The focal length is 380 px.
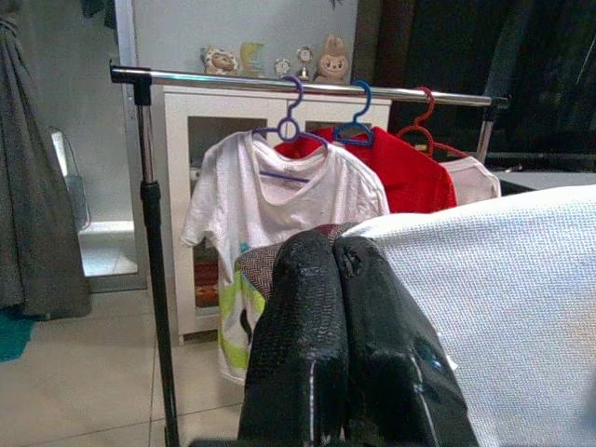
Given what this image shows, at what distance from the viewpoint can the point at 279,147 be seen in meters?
0.696

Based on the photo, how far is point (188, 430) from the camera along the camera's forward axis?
3.242 ft

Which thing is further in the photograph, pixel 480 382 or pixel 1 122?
pixel 1 122

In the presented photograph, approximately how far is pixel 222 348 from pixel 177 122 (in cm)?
60.5

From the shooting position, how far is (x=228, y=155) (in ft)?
2.280

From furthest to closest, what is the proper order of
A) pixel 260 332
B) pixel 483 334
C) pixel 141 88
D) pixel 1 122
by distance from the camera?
pixel 1 122 → pixel 141 88 → pixel 483 334 → pixel 260 332

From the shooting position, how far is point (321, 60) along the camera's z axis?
1.332 meters

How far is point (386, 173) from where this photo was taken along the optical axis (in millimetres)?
671

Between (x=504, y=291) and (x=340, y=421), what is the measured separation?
61mm

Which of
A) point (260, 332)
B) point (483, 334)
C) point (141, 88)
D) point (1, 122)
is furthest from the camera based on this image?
point (1, 122)

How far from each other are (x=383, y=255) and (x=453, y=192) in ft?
2.069

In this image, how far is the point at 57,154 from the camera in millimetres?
1200

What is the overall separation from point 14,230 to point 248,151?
3.156 ft

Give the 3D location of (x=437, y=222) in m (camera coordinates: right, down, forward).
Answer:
(0.034, -0.001, 0.095)

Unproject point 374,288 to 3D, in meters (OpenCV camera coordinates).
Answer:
(0.014, 0.012, 0.070)

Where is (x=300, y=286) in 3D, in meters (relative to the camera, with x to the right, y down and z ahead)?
(0.000, 0.011, 0.067)

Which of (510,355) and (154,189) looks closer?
(510,355)

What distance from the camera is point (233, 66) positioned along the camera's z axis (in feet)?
4.206

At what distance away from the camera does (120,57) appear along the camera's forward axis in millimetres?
1235

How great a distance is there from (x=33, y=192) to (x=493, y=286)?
4.441 feet

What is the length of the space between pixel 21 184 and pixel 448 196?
1199 mm

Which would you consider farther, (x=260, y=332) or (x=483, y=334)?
(x=483, y=334)

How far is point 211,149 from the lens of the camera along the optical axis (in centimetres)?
71.1
